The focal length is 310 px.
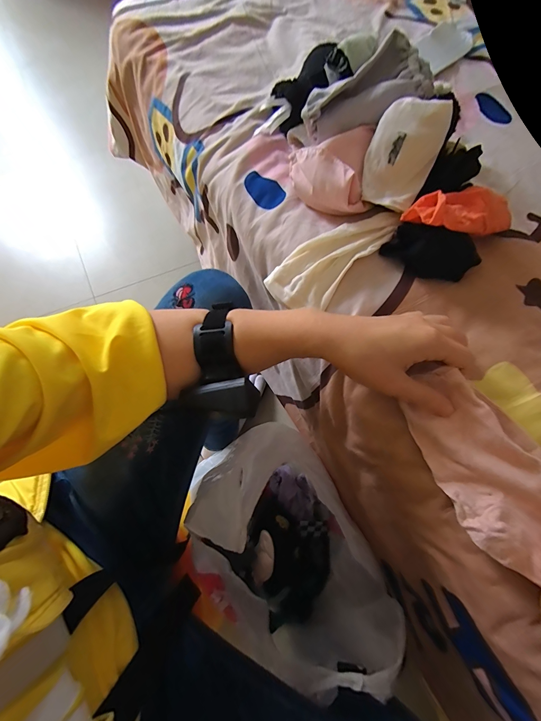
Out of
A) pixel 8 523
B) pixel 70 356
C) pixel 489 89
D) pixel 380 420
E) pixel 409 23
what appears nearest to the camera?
pixel 8 523

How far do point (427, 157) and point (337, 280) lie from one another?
15.1 centimetres

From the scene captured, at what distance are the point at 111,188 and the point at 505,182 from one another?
1.16m

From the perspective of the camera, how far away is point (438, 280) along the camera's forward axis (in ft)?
1.10

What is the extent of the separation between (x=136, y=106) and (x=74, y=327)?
0.55 meters

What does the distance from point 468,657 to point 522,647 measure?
0.07 m

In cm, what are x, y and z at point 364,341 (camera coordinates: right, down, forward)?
(7.7, -1.5, 25.2)

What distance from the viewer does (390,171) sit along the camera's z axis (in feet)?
1.09

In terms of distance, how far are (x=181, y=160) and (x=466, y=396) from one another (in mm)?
512

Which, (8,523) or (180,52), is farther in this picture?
(180,52)

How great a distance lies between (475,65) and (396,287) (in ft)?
1.53

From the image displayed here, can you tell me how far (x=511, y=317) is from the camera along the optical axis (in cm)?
31.6

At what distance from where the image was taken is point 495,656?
0.26 metres

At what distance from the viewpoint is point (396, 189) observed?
1.111ft

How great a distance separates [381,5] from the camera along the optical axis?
1.789ft

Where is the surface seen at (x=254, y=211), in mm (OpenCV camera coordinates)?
(-20, -188, 390)

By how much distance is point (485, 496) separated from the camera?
0.833 ft

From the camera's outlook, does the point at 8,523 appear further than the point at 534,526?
No

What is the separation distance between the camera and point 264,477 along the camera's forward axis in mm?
481

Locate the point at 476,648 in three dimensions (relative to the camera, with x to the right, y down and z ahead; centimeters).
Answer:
(18.7, 26.1, 28.0)

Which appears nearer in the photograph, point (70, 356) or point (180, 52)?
point (70, 356)

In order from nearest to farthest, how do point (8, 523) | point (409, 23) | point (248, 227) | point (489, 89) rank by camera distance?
point (8, 523), point (248, 227), point (489, 89), point (409, 23)

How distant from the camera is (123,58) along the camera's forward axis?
0.53 m
